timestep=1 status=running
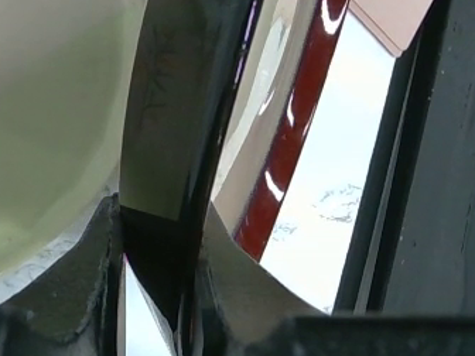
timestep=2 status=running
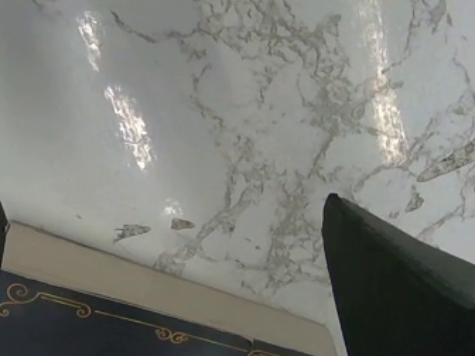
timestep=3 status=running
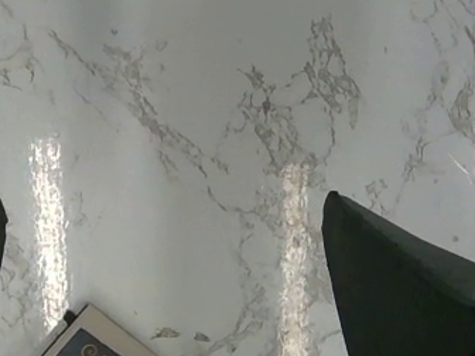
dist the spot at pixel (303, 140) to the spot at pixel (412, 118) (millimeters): 63
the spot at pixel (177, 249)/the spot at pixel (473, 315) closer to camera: spot at pixel (473, 315)
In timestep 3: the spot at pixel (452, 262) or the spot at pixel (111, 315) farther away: spot at pixel (111, 315)
